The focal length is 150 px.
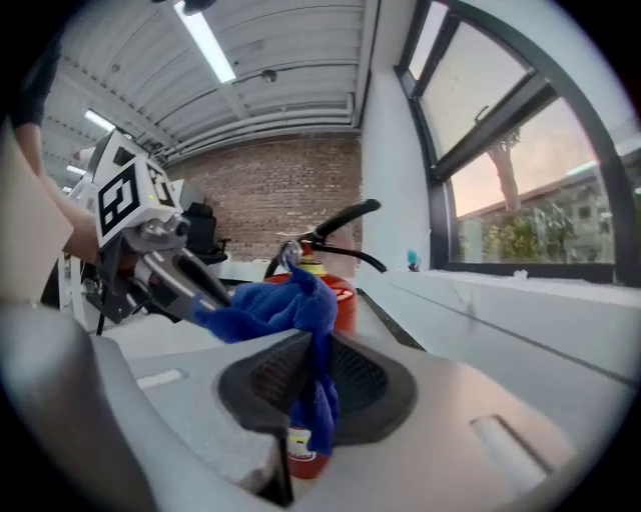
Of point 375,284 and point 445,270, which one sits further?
point 375,284

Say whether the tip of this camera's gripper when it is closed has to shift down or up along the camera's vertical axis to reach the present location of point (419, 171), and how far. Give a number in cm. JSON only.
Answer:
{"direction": "up", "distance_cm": 65.0}

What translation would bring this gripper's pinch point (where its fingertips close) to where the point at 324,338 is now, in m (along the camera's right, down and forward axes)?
(0.009, 0.005, -0.008)

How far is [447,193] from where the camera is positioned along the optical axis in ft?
2.62

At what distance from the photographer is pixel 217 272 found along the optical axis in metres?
2.12

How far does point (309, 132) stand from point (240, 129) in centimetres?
117.9

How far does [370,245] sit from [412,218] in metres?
0.79

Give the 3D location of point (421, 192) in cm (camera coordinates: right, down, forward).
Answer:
(67.2, -43.2, 86.9)

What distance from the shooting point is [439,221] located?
817 millimetres

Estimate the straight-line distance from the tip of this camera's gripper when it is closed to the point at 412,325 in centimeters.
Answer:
70.2

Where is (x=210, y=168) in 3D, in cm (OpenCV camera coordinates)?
(-208.9, -166.2, 224.1)

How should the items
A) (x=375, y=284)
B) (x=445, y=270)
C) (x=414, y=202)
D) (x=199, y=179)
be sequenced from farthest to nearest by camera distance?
(x=199, y=179) → (x=375, y=284) → (x=414, y=202) → (x=445, y=270)

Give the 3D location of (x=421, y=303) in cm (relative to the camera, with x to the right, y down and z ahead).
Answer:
(42.1, 20.0, 55.7)

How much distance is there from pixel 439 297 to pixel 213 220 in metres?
2.54

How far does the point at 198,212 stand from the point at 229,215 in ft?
1.71

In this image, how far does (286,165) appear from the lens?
2.12 m

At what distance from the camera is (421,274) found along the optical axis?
58.9 cm

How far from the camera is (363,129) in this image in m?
1.92

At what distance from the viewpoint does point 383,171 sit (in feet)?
4.08

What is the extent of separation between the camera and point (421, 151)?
869 mm

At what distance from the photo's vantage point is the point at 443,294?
0.42 metres

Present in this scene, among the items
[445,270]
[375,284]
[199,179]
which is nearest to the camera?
[445,270]

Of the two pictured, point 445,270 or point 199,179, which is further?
point 199,179

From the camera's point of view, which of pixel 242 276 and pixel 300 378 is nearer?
pixel 300 378

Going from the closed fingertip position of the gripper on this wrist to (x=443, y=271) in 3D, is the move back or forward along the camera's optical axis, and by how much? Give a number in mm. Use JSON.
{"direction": "forward", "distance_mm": 596}

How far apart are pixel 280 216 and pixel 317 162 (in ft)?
3.30

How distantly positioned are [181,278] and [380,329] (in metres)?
1.03
